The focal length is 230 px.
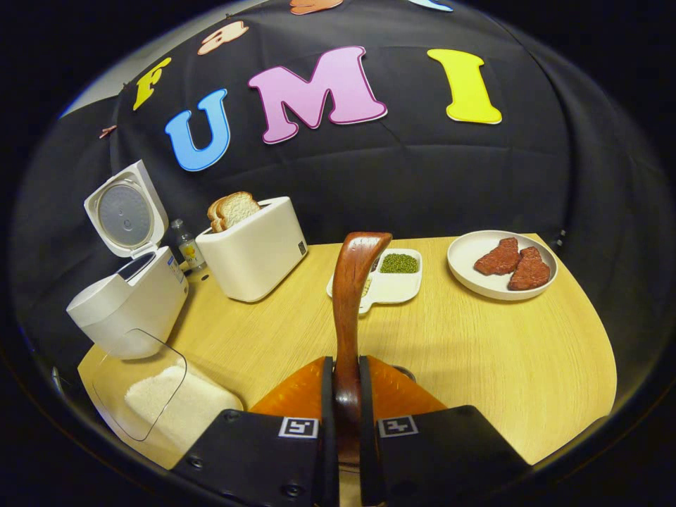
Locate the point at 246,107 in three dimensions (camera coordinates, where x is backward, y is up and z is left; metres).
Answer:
(-0.497, 0.499, 0.280)

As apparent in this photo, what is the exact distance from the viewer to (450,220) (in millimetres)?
563

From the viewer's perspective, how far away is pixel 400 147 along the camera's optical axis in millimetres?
493

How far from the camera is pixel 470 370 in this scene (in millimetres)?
190

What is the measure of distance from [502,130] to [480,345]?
0.584m

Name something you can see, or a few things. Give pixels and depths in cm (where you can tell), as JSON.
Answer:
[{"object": "wooden spoon", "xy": [351, 296], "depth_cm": 10.9}, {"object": "open rice cooker", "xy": [129, 292]}]

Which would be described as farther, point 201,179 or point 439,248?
point 201,179

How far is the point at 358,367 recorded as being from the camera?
0.116 meters

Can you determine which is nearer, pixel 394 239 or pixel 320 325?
pixel 320 325

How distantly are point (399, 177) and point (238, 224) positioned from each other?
1.342 feet

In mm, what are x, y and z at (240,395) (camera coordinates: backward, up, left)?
(-227, -217, 135)

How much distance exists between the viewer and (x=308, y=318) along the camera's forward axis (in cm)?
34.8

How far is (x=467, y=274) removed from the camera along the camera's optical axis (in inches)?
12.83

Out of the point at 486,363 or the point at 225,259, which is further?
the point at 225,259

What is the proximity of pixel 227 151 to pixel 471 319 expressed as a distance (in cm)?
78.8

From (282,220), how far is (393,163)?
32.0 centimetres

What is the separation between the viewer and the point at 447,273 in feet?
1.183

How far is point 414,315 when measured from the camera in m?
0.298
